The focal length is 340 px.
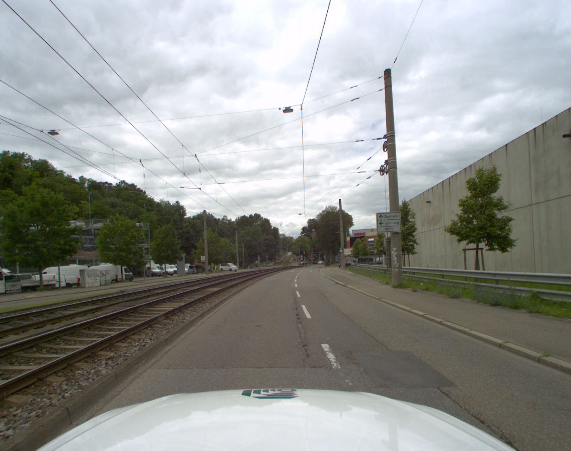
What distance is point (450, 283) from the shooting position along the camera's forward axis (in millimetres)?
14904

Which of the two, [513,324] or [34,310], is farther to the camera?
[34,310]

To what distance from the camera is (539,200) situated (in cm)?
1737

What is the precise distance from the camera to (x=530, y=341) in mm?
5989

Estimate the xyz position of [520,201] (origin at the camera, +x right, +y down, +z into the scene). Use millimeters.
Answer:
(12323, -1151, 18798)

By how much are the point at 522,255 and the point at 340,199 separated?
3743 cm

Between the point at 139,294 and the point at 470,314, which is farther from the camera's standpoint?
the point at 139,294

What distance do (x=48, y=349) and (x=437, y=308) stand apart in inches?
390

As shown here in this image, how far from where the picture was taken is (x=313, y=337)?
6814mm

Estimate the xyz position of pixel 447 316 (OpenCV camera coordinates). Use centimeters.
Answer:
(414, 234, 875)

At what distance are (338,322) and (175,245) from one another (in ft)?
149

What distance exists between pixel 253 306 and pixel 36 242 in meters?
22.1

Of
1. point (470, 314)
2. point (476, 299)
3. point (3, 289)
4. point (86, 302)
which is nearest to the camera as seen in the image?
point (470, 314)

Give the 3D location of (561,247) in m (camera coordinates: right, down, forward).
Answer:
(12.33, 1.05, 15.91)

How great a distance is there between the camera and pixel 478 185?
15.7m

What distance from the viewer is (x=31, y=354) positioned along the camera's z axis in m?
5.49

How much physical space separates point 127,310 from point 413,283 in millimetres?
14161

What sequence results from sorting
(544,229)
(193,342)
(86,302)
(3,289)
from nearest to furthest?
(193,342) < (86,302) < (544,229) < (3,289)

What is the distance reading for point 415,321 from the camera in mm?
8561

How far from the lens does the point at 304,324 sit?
824cm

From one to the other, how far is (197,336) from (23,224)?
2580 cm

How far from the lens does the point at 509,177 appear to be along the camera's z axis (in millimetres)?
19755
